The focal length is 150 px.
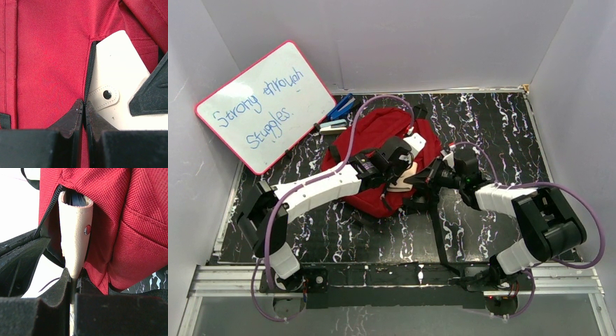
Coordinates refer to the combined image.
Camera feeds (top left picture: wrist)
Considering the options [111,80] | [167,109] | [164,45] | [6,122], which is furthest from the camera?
[6,122]

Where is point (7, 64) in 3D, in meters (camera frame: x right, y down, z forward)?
(-0.103, -0.026, 0.203)

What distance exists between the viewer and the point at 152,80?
130 mm

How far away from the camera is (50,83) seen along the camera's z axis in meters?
0.18

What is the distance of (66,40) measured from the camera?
17.1 centimetres

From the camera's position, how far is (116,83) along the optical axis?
0.507ft

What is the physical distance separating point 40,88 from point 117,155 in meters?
0.17

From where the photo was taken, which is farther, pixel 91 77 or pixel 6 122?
pixel 6 122

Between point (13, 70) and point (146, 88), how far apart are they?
165 mm

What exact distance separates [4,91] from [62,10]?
5.21 inches

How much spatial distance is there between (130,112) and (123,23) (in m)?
0.10

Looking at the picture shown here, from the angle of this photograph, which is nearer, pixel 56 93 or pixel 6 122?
pixel 56 93

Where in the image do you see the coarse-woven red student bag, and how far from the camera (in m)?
(45, 53), 0.183 m

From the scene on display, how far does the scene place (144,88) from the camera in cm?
13.4

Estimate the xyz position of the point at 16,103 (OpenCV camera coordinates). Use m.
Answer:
(-0.093, 0.027, 0.210)

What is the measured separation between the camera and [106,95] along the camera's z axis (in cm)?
16.3

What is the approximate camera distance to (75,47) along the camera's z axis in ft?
0.55

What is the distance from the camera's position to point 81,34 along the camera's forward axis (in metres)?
0.17
